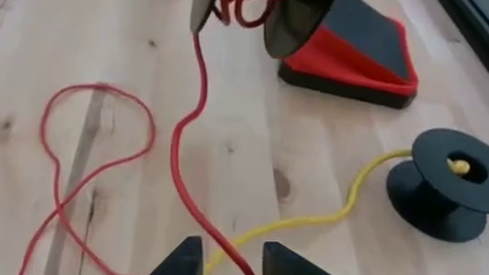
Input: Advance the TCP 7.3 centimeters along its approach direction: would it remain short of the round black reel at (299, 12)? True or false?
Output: false
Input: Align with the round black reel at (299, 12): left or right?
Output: right
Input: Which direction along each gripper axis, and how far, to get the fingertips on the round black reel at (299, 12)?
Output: right: 2.4 centimeters, then up: 6.5 centimeters, then forward: 4.8 centimeters
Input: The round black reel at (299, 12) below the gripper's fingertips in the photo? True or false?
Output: false
